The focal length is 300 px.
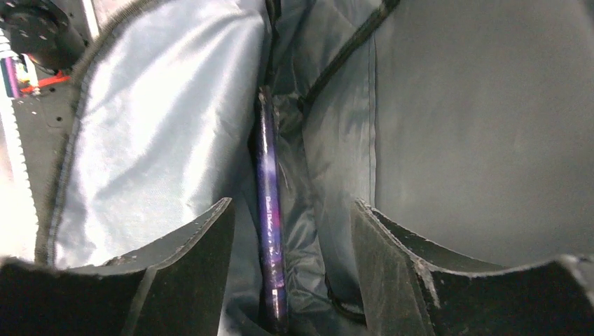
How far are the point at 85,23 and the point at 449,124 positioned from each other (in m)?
0.470

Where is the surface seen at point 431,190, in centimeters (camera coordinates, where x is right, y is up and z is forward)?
(10.5, -1.7, 23.3)

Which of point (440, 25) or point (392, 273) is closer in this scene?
point (392, 273)

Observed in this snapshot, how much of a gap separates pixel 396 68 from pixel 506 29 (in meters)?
0.081

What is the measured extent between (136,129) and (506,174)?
0.246 meters

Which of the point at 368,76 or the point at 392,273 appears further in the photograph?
the point at 368,76

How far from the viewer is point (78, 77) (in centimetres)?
21.7

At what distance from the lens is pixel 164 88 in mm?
201

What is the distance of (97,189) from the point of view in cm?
20.8

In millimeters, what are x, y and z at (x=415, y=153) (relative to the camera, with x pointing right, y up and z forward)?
(96, 12, 242)

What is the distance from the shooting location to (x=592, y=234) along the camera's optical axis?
16.7cm

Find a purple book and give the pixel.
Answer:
(270, 211)

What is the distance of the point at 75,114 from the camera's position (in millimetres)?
216

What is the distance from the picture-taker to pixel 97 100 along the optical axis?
215 millimetres

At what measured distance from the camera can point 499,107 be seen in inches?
7.68

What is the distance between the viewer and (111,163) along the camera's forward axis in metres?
0.208

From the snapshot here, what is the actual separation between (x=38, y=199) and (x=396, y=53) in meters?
0.429

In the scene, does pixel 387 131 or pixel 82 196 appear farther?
pixel 387 131
